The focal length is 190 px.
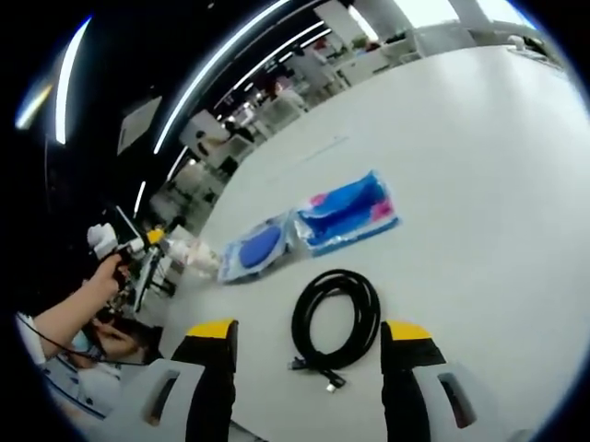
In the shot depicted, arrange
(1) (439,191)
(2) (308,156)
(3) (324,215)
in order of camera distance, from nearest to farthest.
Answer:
(1) (439,191)
(3) (324,215)
(2) (308,156)

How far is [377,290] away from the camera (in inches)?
7.07

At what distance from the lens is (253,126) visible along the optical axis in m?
3.12

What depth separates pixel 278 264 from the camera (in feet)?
0.99

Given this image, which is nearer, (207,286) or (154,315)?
(207,286)

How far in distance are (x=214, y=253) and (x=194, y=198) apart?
4.57 m

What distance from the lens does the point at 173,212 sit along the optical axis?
4134 millimetres

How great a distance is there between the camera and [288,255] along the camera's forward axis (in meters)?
0.30

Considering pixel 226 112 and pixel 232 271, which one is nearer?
pixel 232 271

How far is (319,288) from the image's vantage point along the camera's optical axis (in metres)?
0.21

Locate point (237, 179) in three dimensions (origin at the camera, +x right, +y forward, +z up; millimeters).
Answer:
(-343, 925, 261)

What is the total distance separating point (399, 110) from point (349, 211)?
32.0cm

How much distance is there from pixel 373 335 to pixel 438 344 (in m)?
0.06

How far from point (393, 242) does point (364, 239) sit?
3.8 cm

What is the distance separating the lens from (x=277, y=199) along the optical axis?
44.9 cm

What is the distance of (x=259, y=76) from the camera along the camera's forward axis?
7.837 feet

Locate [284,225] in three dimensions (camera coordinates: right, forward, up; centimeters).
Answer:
(-3.6, 34.2, 0.9)

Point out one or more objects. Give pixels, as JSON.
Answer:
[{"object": "black cable", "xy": [336, 318]}]
